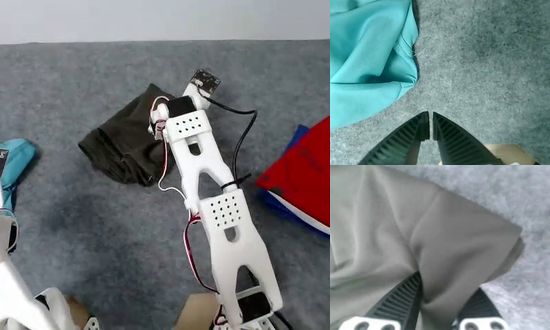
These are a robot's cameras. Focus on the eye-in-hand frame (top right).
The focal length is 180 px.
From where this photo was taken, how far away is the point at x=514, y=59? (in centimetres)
20.9 centimeters
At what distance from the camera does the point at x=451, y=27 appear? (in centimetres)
20.1 centimeters
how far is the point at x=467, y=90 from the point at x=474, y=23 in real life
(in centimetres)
7.7 centimeters
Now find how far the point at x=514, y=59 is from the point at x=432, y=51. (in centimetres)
9.5 centimeters
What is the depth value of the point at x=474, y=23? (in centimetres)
19.9 centimeters
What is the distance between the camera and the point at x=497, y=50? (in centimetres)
20.7 centimeters
